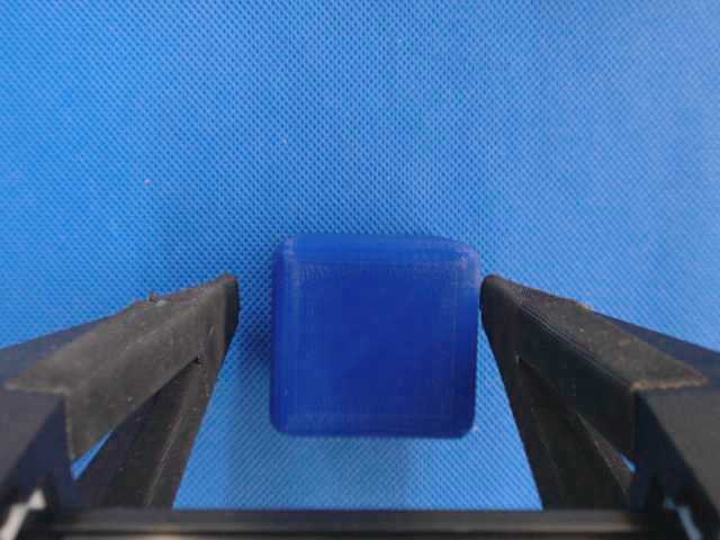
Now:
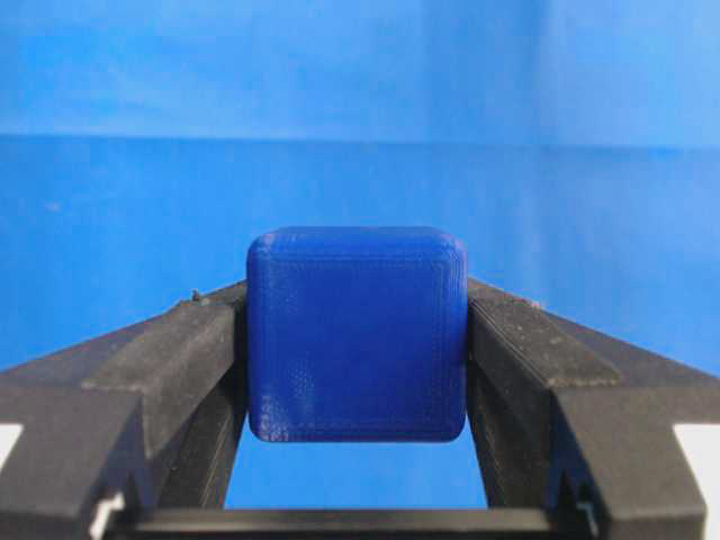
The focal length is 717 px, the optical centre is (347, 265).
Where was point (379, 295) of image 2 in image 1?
moved
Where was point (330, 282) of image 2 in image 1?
moved
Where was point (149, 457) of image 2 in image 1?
on the gripper
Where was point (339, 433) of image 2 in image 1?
moved
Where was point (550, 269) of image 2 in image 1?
out of view
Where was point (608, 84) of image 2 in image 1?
out of view
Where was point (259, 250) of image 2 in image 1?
moved
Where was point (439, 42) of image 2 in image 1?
out of view
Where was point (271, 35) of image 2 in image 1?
out of view
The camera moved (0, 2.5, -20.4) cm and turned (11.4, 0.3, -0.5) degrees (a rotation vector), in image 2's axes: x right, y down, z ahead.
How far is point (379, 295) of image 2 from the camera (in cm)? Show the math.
In image 1: it moved, so can't triangulate
Depth by eye ≈ 13.4 cm
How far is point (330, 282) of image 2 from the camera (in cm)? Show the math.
In image 1: it moved, so can't triangulate
Depth by eye ≈ 13.4 cm
